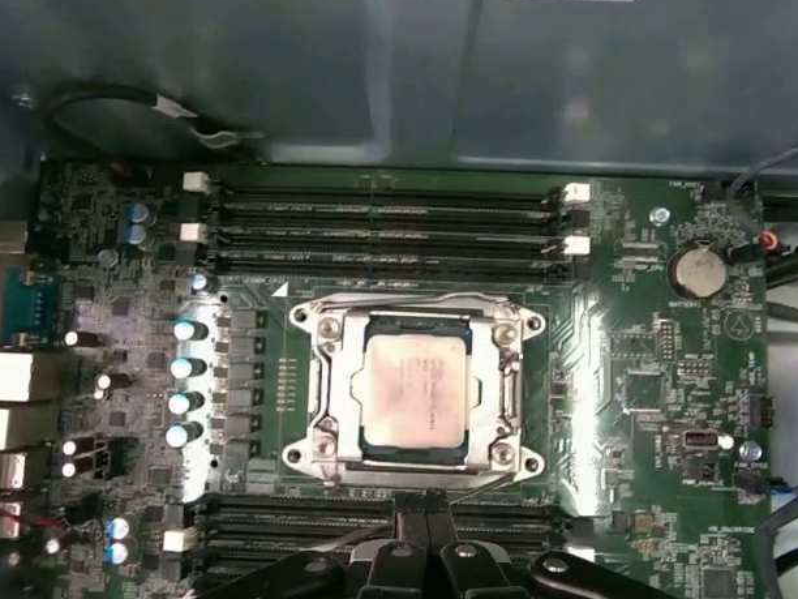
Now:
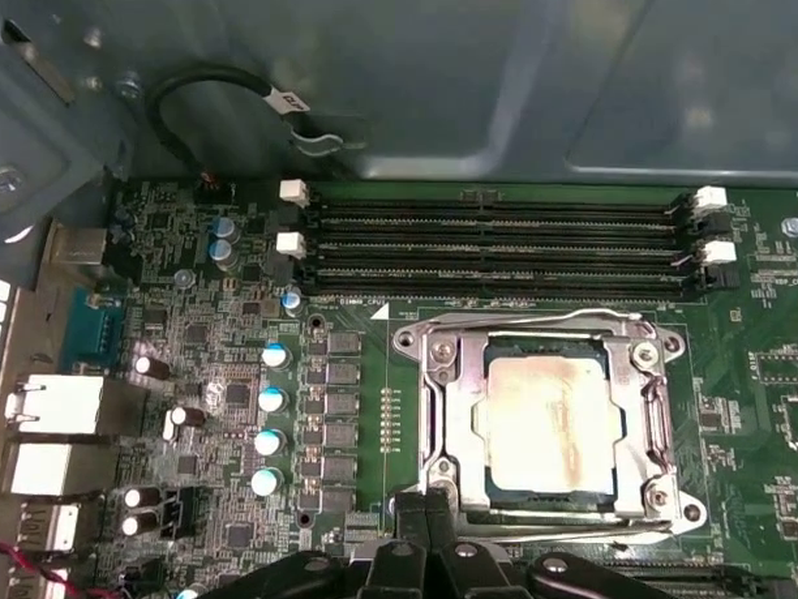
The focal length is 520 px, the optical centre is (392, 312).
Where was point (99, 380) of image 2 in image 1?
[29, 357]
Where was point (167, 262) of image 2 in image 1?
[92, 242]
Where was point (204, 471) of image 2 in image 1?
[131, 424]
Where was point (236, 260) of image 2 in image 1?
[153, 241]
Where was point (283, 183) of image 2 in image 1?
[186, 175]
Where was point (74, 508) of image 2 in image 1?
[21, 456]
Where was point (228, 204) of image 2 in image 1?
[145, 187]
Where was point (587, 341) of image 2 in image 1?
[457, 320]
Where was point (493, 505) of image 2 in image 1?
[365, 457]
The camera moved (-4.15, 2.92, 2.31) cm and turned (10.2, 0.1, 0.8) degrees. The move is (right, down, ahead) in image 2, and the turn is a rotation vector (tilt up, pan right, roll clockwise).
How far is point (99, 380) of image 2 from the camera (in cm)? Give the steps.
In image 1: (29, 357)
Lens distortion: small
Corrected for the turn = (29, 357) rotated by (-10.2, -0.1, -0.8) degrees = (17, 458)
Disparity in x = 17 - 99 = -82 px
Pixels from centre = 17 - 392 = -375 px
Depth = (focal length * move right - pixels from centre * move ahead) / disparity = (520 * (-4.15) - (-375) * 2.31) / (-82) = (-2158 - (-866.25)) / (-82) = -1291.75 / (-82) = 15.8 cm
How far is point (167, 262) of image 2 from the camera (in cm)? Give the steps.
In image 1: (92, 242)
Lens distortion: small
Corrected for the turn = (92, 242) rotated by (-10.2, -0.1, -0.8) degrees = (93, 339)
Disparity in y = 339 - 262 = 77 px
Pixels from centre = 339 - 312 = 27 px
Depth = (focal length * move down - pixels from centre * move ahead) / disparity = (520 * 2.92 - 27 * 2.31) / 77 = (1518.4 - 62.37) / 77 = 1456.03 / 77 = 18.9 cm
